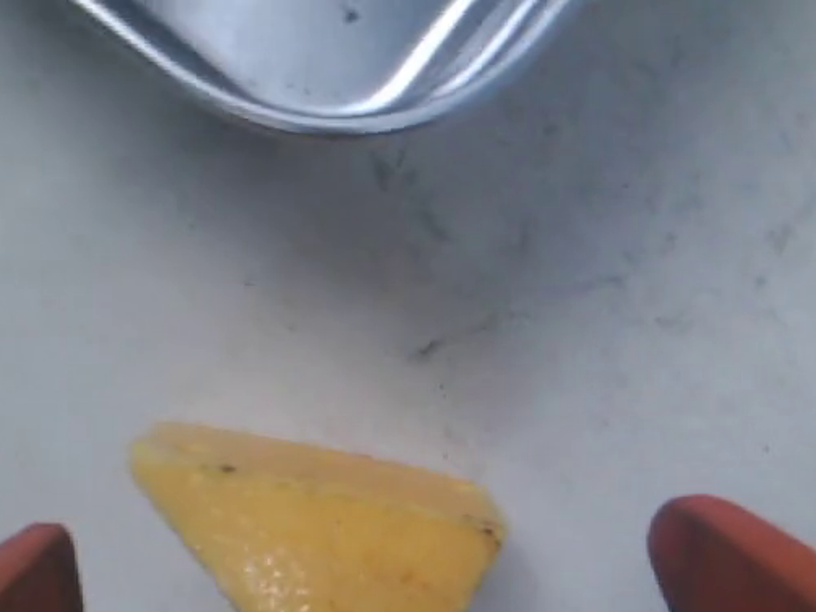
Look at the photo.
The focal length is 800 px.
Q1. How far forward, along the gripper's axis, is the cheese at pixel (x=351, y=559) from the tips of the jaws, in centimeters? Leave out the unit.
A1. 0.9

